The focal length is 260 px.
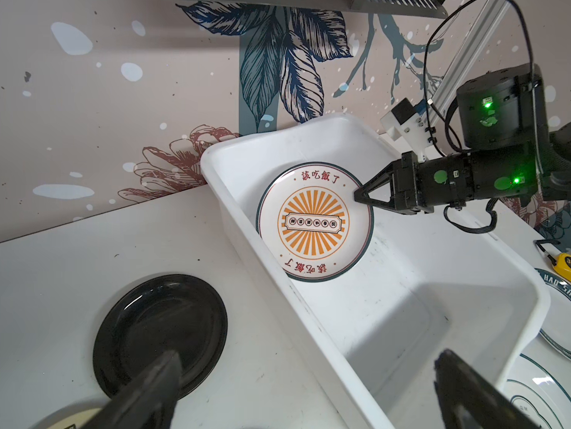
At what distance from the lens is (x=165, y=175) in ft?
1.595

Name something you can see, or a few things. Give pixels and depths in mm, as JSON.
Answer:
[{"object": "black plate", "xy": [159, 332], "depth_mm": 355}]

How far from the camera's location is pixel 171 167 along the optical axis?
0.483 metres

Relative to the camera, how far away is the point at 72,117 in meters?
0.359

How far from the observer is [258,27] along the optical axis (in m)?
0.400

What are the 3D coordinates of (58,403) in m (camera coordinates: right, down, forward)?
(-0.245, 0.192, 0.305)

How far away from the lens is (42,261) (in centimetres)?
39.5

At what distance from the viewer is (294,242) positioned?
16.02 inches

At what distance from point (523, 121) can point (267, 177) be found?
354 millimetres

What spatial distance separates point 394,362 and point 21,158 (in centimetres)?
56.7

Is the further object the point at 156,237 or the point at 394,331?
the point at 156,237

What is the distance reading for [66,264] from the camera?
39.7 centimetres

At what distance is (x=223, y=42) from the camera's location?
389 millimetres

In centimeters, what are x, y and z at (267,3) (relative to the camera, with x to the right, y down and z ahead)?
(-1.5, -17.3, 22.9)

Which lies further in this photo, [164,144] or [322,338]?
[164,144]

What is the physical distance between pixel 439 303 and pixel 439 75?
24.48 inches

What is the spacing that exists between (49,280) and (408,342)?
1.717ft

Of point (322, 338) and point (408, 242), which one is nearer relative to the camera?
point (322, 338)
